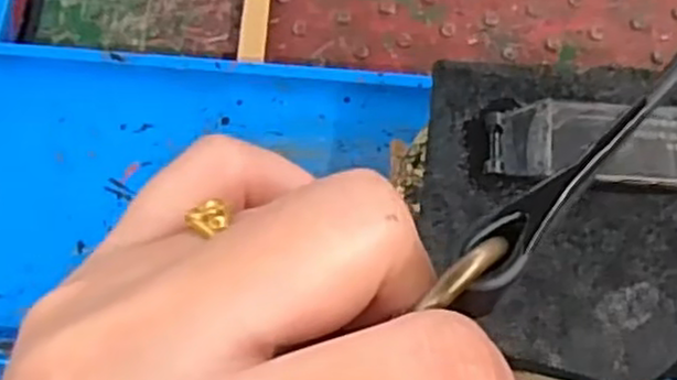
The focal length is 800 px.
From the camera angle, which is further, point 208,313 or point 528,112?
point 528,112

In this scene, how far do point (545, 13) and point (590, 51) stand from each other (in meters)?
0.042

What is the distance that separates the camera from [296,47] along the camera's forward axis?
0.565 m

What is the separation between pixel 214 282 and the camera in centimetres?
10.6

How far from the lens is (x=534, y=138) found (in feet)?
1.385

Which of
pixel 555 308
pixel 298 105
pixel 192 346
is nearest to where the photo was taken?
pixel 192 346

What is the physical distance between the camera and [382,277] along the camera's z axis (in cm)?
11.2

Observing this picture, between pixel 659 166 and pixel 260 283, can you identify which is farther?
pixel 659 166

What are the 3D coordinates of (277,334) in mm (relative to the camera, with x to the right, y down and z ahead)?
(-8, 19, 106)

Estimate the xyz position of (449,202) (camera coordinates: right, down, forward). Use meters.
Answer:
(0.060, 0.007, 0.429)

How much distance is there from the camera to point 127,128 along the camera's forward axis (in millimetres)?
535

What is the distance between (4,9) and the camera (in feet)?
1.907

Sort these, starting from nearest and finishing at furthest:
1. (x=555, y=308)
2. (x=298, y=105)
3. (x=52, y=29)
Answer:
(x=555, y=308), (x=298, y=105), (x=52, y=29)

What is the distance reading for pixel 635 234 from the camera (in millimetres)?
411

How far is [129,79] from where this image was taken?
0.536 m

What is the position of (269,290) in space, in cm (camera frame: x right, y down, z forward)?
(-0.9, 1.3, 10.5)

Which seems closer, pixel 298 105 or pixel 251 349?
pixel 251 349

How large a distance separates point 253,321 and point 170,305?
1.1 cm

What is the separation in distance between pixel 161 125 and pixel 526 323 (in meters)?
0.276

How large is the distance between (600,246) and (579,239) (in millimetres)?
11

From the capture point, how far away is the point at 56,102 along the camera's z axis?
1.768 ft

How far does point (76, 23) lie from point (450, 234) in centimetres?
32.4
